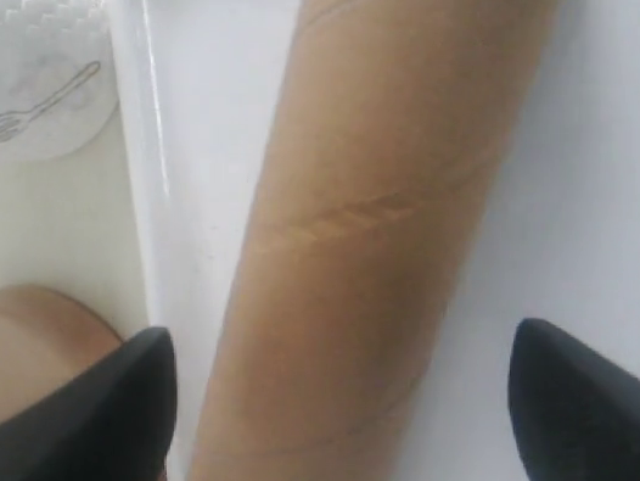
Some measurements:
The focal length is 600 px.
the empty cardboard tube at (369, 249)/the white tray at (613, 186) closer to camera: empty cardboard tube
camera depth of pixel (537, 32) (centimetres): 11.0
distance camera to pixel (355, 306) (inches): 4.5
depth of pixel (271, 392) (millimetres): 121
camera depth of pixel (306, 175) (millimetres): 113
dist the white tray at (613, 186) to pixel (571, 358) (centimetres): 5.5
